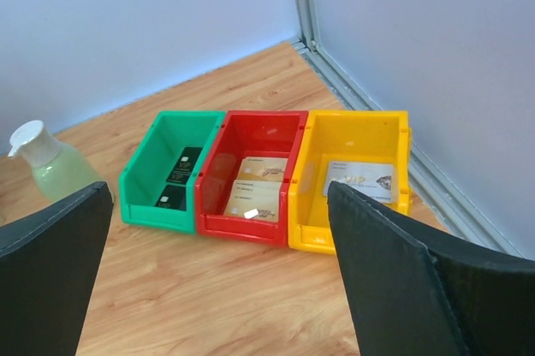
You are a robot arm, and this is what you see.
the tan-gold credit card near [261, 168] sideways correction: 6.8 cm to the right.
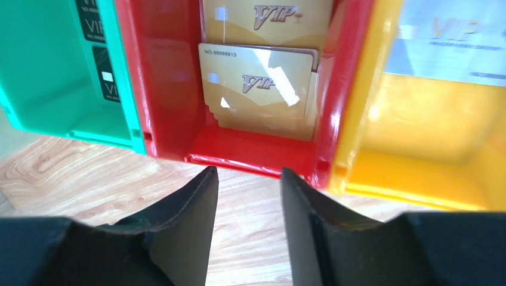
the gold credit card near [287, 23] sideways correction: 3.1 cm to the right.
